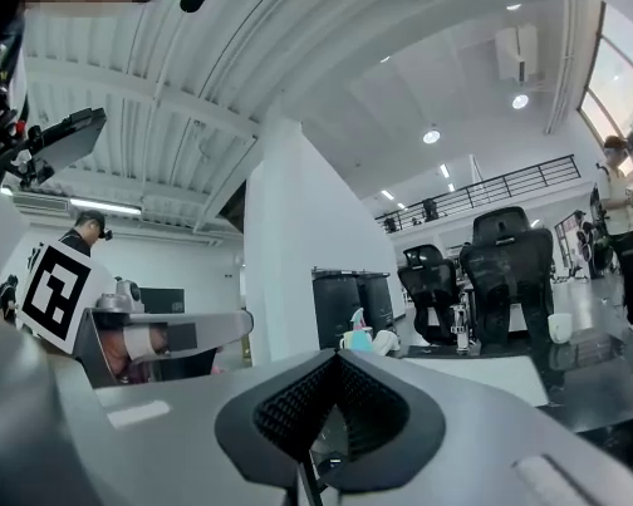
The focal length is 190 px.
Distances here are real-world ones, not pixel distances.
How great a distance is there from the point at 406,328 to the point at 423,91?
5.29 m

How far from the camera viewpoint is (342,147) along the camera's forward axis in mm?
5482

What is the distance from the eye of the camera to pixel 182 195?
2.65 m

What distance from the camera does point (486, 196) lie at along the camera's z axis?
4012 mm

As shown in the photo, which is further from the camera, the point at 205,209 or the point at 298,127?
the point at 205,209

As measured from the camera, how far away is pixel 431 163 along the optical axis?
200.26 inches

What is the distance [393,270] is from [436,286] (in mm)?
2996

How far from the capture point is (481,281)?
832 millimetres

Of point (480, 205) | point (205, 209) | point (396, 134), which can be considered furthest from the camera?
point (396, 134)

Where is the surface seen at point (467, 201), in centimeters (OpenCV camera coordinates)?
(457.2, -163.9, 464.8)

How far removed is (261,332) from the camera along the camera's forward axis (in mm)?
1721

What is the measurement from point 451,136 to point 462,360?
6.28 metres

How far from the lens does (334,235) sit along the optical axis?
9.231ft

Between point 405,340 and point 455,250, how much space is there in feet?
13.57

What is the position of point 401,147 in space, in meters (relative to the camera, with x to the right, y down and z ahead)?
(2.516, -3.287, 5.065)

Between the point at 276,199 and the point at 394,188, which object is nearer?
the point at 276,199

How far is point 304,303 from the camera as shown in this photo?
1137mm

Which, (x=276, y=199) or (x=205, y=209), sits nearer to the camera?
(x=276, y=199)

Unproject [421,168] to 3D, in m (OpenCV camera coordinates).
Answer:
(3.324, -2.782, 5.316)

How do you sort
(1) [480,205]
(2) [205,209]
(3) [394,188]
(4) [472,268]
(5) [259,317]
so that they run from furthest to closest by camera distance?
1. (3) [394,188]
2. (1) [480,205]
3. (2) [205,209]
4. (5) [259,317]
5. (4) [472,268]

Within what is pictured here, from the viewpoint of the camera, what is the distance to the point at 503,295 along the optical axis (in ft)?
2.47

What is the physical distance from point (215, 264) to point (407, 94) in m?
6.12

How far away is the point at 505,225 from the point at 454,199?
5594mm
